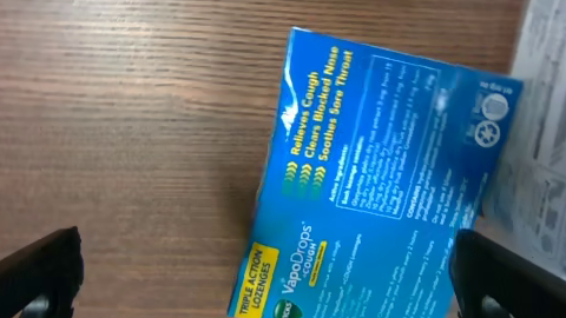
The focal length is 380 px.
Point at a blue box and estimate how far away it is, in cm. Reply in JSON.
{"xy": [394, 118], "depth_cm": 12.9}
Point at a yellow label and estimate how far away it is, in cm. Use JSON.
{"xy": [263, 254], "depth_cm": 13.8}
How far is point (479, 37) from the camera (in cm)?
15.4
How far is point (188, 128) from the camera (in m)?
0.17
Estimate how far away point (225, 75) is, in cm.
16.1
